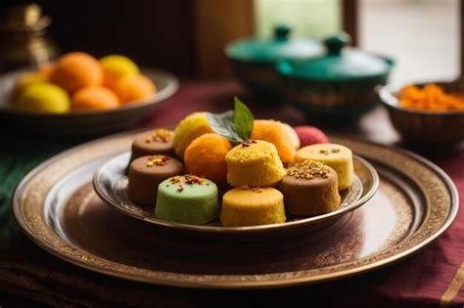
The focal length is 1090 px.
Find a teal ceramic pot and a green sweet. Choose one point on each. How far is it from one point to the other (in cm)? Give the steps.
Teal ceramic pot: at (335, 82), depth ≈ 113.8 cm
Green sweet: at (187, 200), depth ≈ 84.5 cm
Difference across the image ≈ 18.1 cm
Depth difference = 113.8 - 84.5 = 29.3 cm
Straight-line distance = sqrt(difference across the image^2 + depth difference^2) = sqrt(18.1^2 + 29.3^2) = 34.4 cm
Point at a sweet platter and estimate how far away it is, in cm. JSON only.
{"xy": [220, 260], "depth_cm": 83.7}
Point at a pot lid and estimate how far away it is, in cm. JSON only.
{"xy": [338, 64], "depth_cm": 115.6}
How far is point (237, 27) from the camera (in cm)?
143.7
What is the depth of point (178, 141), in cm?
94.2
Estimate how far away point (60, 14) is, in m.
1.534
